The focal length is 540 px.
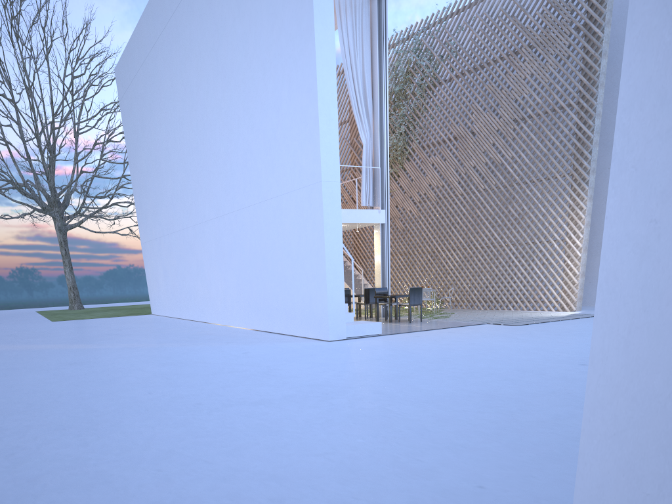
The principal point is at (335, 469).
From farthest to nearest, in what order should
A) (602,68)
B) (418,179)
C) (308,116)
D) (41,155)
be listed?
(41,155) → (418,179) → (602,68) → (308,116)

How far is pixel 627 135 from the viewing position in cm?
59

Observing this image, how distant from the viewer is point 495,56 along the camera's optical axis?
7.27m

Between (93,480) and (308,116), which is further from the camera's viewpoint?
(308,116)

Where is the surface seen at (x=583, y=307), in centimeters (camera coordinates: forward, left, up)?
(792, -363, 237)

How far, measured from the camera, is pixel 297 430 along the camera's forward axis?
224cm

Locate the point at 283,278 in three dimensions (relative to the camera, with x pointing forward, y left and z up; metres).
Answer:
(5.79, 0.57, 2.04)

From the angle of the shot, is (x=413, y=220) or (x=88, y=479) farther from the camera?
(x=413, y=220)

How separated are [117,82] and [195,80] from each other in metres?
4.55

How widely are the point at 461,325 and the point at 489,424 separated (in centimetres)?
425

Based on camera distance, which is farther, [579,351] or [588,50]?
[588,50]

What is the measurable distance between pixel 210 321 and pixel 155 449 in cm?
662

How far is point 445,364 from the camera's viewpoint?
3654 millimetres

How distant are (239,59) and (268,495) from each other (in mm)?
5971

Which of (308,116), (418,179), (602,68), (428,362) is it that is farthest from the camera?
(418,179)

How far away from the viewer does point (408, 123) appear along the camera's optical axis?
28.5ft

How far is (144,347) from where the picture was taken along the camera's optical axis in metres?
5.50

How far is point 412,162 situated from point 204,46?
12.3 feet

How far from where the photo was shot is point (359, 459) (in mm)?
1860

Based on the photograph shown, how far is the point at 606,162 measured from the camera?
746cm

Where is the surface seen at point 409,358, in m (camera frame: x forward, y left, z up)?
(3.98, -0.54, 0.81)

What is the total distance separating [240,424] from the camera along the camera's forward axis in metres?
2.37

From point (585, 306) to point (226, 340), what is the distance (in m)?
5.49
